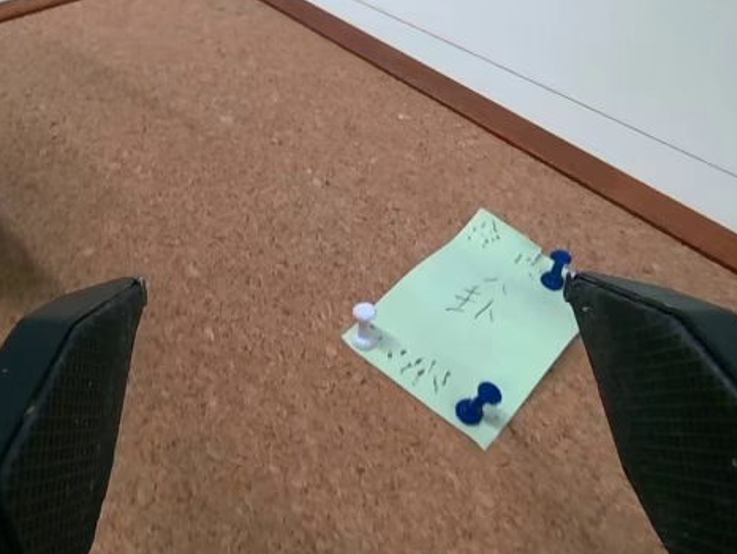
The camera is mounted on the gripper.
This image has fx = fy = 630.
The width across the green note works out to 4.9 cm.
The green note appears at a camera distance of 18.4 cm.
